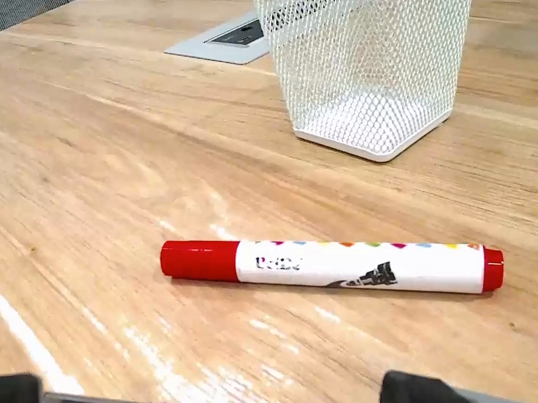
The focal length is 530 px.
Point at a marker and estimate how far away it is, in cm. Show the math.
Pixel: (378, 265)
Edge pixels: (160, 254), (503, 270)
Apparent span = sqrt((503 - 160)^2 + (270 - 254)^2) = 343 px
Real span: about 13.5 cm
Depth = focal length * real span / apparent span = 530 * 13.5 / 343 = 20.9 cm
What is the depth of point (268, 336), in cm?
20.0
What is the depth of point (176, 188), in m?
0.302
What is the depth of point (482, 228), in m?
0.220
